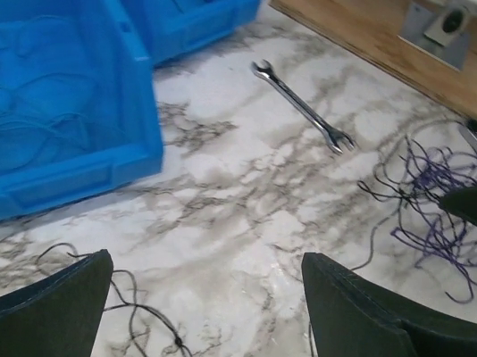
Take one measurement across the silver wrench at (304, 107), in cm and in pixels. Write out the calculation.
Physical size ≈ 13.1 cm
Endpoints: (260, 64), (339, 142)
Size in pixels = √((339 - 260)² + (142 - 64)²) = 111 px
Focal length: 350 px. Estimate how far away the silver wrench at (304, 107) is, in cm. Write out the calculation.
Depth = focal length × physical size / size in pixels = 350 × 13.1 / 111 = 41.3 cm
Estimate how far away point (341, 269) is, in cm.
12.1
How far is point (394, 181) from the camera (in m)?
0.380
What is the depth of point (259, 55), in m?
0.416
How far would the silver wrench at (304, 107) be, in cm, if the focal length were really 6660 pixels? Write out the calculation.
Depth = focal length × physical size / size in pixels = 6660 × 13.1 / 111 = 786.0 cm
